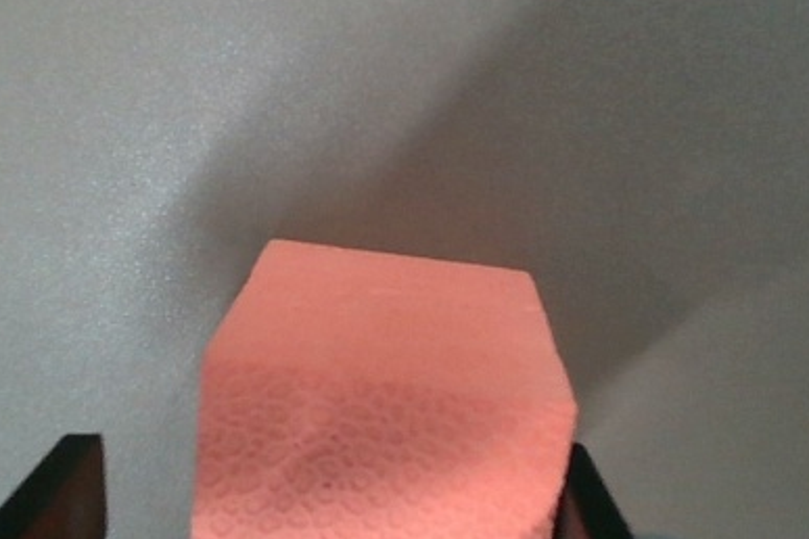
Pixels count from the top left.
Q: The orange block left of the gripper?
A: No.
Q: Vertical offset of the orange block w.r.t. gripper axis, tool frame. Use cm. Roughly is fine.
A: Up 3 cm.
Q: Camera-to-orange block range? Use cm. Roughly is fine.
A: 13 cm.
